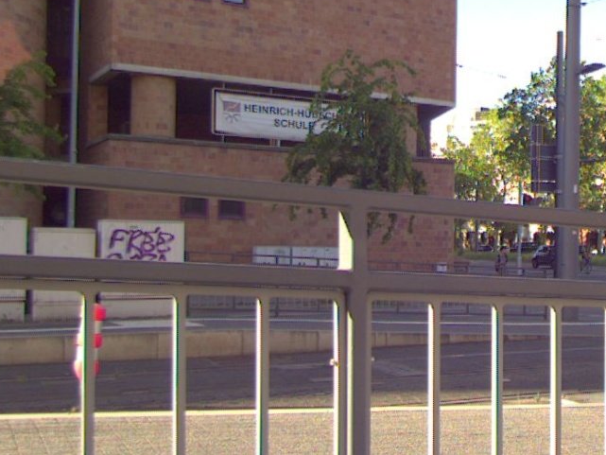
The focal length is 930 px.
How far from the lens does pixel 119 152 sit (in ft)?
97.5

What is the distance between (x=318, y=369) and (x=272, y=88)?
74.1ft

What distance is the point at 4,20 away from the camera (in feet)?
95.5

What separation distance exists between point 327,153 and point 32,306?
45.1 feet

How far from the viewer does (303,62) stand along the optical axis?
1260 inches

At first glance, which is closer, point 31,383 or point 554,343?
point 31,383

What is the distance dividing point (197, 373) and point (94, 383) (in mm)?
1033

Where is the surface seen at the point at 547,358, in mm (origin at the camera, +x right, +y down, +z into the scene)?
(2836, 1474, 10548)

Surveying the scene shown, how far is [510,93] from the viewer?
228 feet

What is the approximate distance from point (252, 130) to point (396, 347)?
2040 cm

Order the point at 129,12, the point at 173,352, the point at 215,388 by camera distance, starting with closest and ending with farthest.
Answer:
the point at 215,388 → the point at 173,352 → the point at 129,12

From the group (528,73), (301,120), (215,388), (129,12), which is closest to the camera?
(215,388)

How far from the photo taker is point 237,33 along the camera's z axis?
102ft

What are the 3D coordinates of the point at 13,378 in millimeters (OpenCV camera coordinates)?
(-2627, 1360, 9432)

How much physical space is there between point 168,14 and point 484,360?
73.0ft

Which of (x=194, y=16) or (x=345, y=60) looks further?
(x=345, y=60)

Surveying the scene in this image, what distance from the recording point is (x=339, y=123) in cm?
2630

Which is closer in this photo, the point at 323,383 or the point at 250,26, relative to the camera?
the point at 323,383

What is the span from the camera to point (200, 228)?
100ft

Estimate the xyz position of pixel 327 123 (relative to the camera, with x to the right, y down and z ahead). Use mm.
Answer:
(751, -2812, 26556)

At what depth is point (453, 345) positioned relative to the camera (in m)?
11.9

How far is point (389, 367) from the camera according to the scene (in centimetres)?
1006

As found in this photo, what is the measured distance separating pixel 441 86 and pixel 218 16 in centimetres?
843
